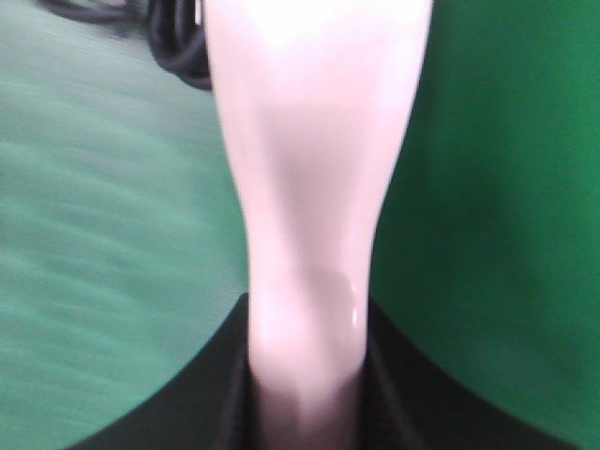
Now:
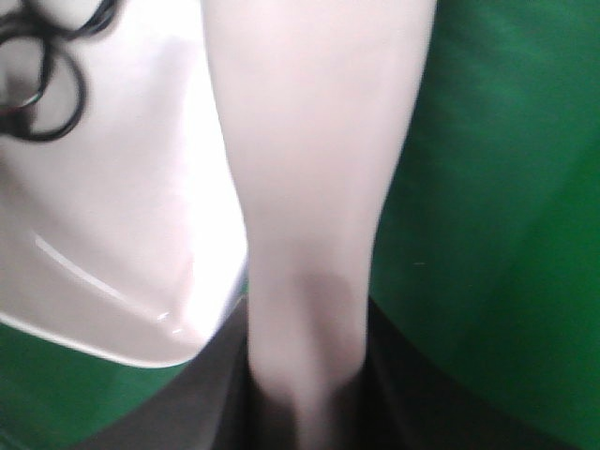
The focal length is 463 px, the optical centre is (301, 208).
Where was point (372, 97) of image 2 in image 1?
moved
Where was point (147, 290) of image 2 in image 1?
out of view
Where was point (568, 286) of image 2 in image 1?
[528, 86]
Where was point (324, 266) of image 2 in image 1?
moved
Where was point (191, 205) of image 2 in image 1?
out of view
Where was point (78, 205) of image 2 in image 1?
out of view
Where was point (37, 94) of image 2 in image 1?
out of view
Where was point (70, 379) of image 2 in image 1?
out of view
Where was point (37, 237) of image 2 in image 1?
out of view
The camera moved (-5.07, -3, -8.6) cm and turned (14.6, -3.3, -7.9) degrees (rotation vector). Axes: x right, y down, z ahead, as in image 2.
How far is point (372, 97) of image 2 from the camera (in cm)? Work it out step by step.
Same point in image 1: it moved, so can't triangulate
Depth by eye ≈ 8.2 cm
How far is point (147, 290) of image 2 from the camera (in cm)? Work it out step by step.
Same point in image 1: out of view, so can't triangulate
Depth by eye ≈ 23.4 cm
